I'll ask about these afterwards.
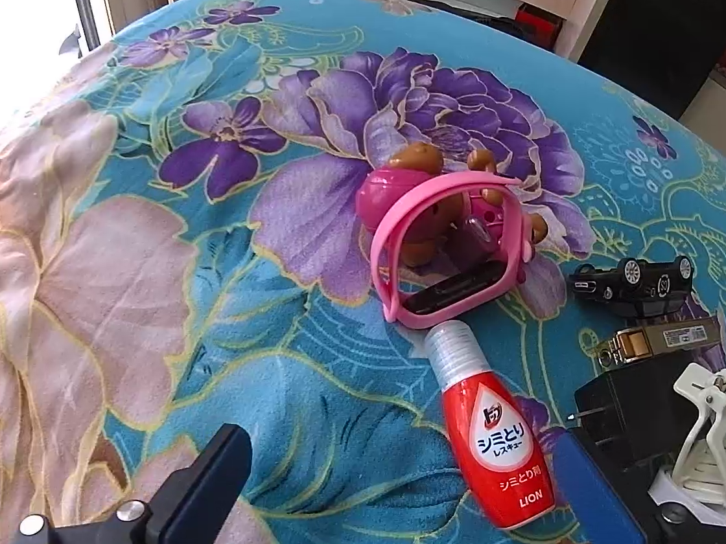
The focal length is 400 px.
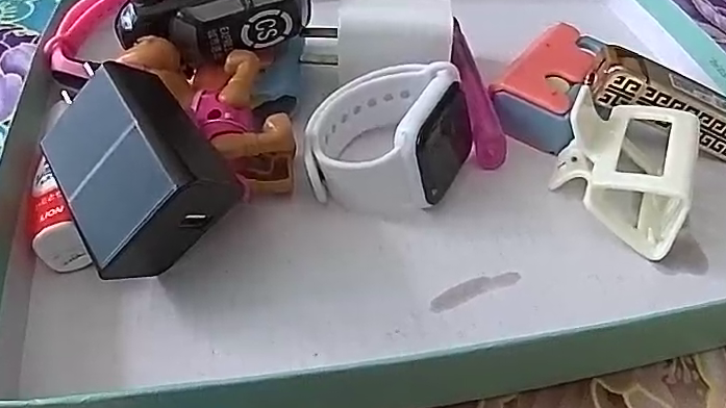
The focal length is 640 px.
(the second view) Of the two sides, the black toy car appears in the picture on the left.
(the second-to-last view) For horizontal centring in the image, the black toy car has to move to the left.
